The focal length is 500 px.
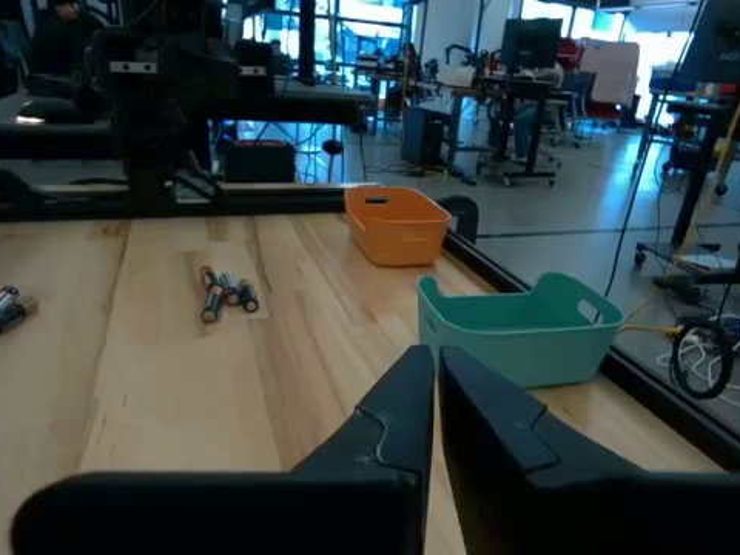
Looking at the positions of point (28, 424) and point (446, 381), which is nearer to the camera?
point (446, 381)

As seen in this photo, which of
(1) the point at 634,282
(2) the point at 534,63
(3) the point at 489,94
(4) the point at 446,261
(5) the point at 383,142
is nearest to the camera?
(4) the point at 446,261

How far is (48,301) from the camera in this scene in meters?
0.457

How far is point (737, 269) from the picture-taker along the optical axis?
2593 millimetres

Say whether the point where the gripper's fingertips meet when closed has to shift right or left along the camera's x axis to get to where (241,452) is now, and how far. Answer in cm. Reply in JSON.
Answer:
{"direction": "left", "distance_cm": 9.1}

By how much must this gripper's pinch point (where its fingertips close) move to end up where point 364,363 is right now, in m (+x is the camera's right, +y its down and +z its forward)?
(-0.017, 0.049, 0.294)

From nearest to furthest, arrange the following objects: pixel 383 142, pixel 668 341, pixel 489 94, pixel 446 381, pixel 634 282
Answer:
pixel 446 381
pixel 668 341
pixel 634 282
pixel 489 94
pixel 383 142

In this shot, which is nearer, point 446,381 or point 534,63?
point 446,381

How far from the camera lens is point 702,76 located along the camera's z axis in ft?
8.252

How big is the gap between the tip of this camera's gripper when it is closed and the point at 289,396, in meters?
0.266

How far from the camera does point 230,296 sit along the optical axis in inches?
18.84

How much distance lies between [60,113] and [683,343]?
2276 millimetres

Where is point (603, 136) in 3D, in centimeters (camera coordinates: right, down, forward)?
(231.0, -139.4, 490.1)

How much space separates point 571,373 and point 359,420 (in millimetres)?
324

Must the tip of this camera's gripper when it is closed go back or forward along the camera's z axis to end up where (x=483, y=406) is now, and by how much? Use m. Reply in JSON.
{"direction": "back", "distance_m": 0.034}

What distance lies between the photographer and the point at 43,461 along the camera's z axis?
0.942ft

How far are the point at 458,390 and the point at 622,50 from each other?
425.5 cm

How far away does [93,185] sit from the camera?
744 mm

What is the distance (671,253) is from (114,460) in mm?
3346

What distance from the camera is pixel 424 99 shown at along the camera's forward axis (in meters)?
4.279

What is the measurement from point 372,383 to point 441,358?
29.0 centimetres

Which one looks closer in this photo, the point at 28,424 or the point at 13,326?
the point at 28,424

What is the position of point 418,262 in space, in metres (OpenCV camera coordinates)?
(0.058, -0.017, 0.598)

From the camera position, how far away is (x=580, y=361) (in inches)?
13.94

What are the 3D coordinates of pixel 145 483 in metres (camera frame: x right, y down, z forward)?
(-0.016, 0.014, 0.035)

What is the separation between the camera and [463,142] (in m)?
4.706

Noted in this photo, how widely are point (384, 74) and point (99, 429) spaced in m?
4.205
